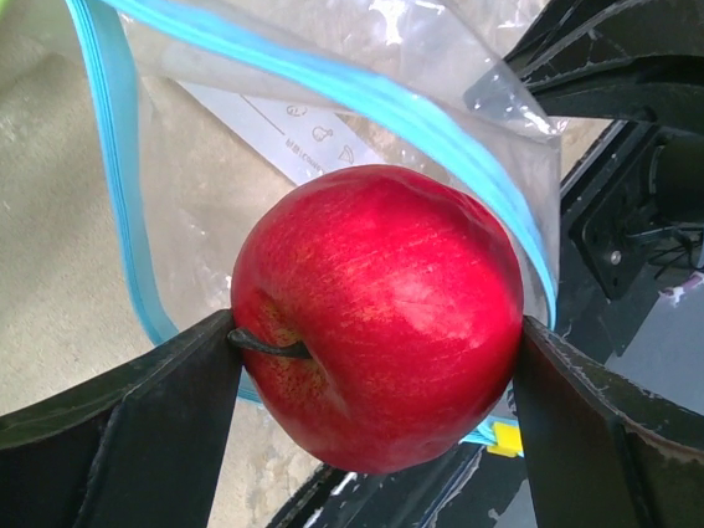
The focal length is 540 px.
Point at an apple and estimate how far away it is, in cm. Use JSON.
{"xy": [376, 278], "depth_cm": 11.3}
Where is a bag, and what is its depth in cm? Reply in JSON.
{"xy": [421, 104], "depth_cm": 11.2}
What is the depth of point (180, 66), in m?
0.21
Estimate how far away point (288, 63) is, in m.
0.11
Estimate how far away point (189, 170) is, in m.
0.22
